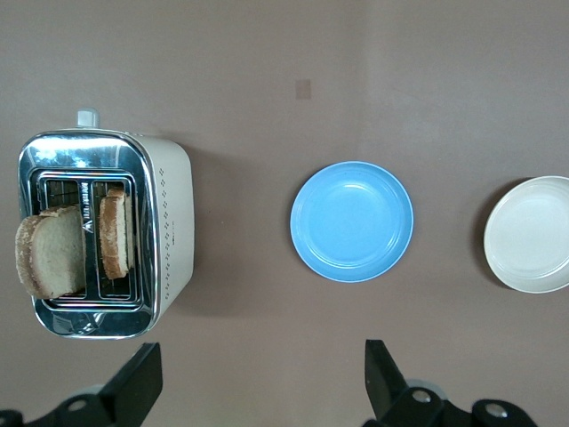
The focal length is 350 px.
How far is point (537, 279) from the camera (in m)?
0.584
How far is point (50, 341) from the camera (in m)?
0.603
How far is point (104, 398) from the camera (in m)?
0.112
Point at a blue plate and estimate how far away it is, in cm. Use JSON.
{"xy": [352, 211], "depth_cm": 56.7}
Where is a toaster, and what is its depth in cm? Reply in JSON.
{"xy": [68, 166], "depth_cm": 37.5}
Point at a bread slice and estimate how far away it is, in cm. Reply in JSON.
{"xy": [50, 244], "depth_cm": 36.9}
